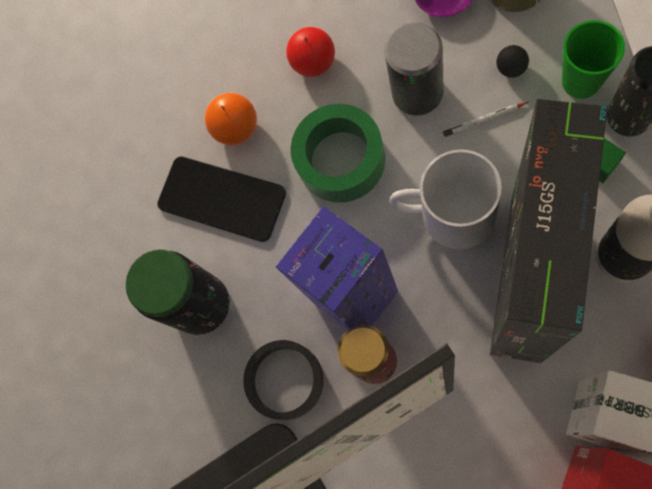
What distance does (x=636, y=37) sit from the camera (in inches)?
73.98

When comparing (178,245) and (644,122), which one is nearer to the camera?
(644,122)

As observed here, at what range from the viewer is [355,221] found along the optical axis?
95.5 centimetres

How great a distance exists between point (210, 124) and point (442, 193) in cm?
30.2

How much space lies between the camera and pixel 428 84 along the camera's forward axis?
2.928ft

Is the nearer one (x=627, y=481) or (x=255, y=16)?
(x=627, y=481)

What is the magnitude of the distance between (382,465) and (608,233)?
14.30 inches

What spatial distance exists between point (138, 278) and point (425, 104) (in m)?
0.404

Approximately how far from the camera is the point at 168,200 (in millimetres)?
993

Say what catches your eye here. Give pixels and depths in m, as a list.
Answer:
- mug (455, 198): 0.938 m
- phone (222, 198): 0.982 m

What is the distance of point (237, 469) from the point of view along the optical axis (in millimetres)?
896

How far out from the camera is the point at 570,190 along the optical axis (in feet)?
2.070

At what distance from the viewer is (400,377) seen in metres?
0.417

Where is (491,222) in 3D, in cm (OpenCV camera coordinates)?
(19.0, -2.5, 87.7)

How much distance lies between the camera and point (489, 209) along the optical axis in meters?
0.928

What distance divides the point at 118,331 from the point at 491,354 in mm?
462

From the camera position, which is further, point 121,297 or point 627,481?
point 121,297

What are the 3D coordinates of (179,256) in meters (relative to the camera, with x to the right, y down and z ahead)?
(-0.159, 0.013, 0.831)
